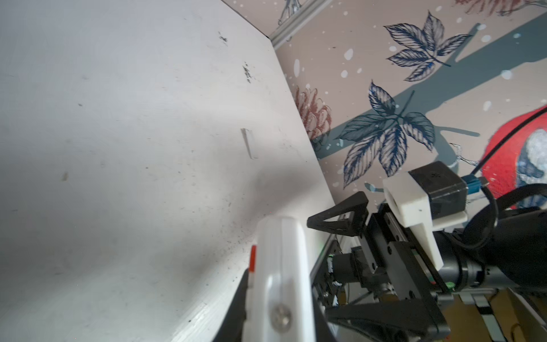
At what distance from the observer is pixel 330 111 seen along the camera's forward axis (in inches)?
29.49

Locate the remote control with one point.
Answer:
(281, 266)

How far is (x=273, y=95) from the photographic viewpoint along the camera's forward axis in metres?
0.61

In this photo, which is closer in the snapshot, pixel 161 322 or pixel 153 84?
pixel 161 322

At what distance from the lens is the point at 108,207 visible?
7.33 inches

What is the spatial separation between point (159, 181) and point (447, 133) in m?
0.76

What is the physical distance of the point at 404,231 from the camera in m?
0.20

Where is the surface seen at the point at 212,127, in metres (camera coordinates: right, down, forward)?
(-0.105, -0.065, 0.340)

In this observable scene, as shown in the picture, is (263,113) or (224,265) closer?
(224,265)

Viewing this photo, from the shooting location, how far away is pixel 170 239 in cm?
22.2

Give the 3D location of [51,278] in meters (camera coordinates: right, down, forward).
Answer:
(-0.167, 0.079, 0.145)

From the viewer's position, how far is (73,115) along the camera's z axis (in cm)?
18.8

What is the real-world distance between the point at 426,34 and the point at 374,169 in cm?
40.5

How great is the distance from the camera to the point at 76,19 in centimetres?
22.0

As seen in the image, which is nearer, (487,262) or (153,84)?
(487,262)

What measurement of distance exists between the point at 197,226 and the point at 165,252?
4.8 centimetres

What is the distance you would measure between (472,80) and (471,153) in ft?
0.62

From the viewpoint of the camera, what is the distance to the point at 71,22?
0.704 feet
